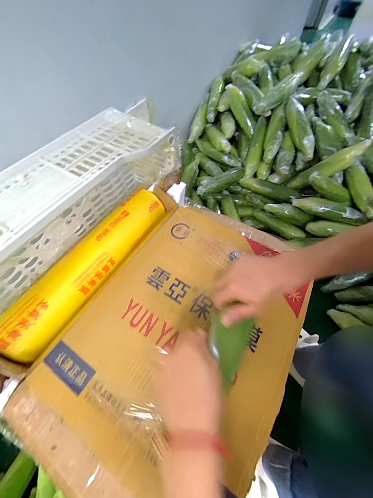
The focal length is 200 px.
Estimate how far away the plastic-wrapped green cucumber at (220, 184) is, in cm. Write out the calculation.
Edges: (196, 191), (244, 173)
Actual span ≈ 18.8 cm
Span in the image = √((244 - 196)² + (191 - 173)²) = 51 px
Depth = focal length · actual span / span in the image = 200 · 18.8 / 51 = 73.7 cm
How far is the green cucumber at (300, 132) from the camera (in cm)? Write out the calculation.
Edges: (289, 97), (310, 160)
Actual span ≈ 22.8 cm
Span in the image = √((310 - 289)² + (160 - 97)²) = 66 px
Depth = focal length · actual span / span in the image = 200 · 22.8 / 66 = 69.1 cm
